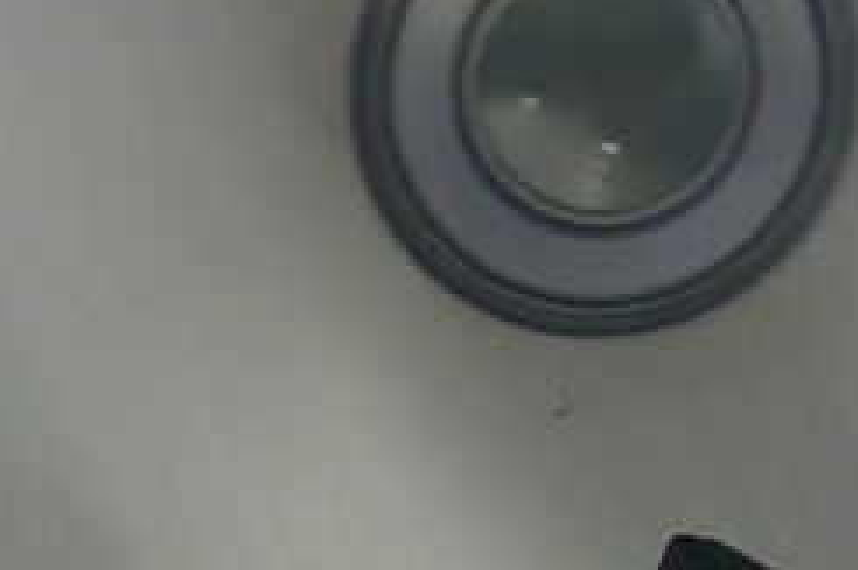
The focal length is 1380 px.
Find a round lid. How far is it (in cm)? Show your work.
Pixel: (604, 64)
Edges: (355, 80), (852, 80)
Size in pixels = 852 − 355 = 497 px
Real size ≈ 8.8 cm
Depth = focal length × real size ÷ size in pixels = 1380 × 8.8 ÷ 497 = 24.4 cm
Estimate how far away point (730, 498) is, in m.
0.272
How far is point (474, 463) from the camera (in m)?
0.286
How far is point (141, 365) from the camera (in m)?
0.304
